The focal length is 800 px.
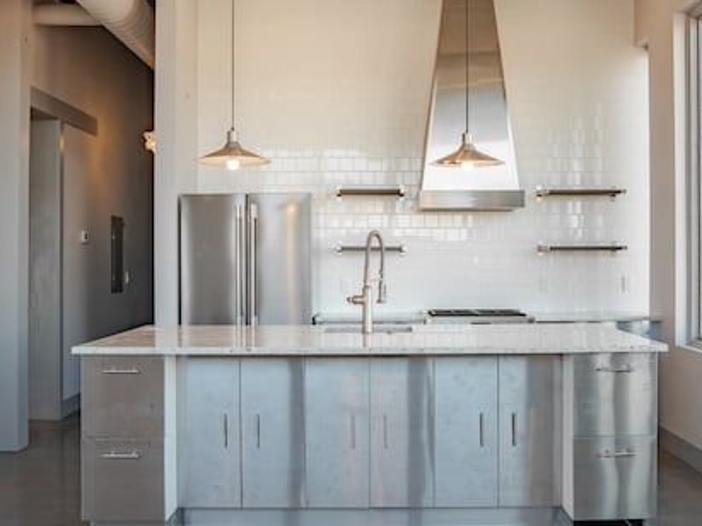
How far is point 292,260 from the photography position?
5858 millimetres

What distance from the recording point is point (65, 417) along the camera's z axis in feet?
22.4

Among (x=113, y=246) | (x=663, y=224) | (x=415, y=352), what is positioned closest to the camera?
(x=415, y=352)

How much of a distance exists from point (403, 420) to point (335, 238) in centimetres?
277

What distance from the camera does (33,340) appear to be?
6.76m

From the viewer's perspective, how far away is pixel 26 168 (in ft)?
18.9

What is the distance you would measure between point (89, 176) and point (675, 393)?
5321mm

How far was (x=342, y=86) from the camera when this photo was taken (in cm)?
633

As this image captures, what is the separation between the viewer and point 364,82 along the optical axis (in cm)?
632

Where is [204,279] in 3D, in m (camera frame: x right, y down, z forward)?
(-1.06, 0.12, 5.80)

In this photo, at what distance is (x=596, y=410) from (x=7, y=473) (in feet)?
11.8

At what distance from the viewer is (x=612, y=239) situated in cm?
626

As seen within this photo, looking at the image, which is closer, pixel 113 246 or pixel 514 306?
pixel 514 306

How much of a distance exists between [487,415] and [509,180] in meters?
2.54

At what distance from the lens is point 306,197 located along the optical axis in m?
5.87

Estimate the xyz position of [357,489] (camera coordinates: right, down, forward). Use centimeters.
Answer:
(3, 106, 377)

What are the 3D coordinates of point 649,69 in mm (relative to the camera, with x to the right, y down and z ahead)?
(2222, -1441, 5820)

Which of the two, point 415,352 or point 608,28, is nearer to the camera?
point 415,352

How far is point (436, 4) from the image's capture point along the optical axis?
632 cm

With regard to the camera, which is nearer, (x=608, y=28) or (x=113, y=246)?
(x=608, y=28)

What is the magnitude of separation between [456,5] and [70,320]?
13.6ft

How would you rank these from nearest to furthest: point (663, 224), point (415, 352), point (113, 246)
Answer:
point (415, 352) < point (663, 224) < point (113, 246)

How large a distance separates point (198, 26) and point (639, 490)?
4727 millimetres
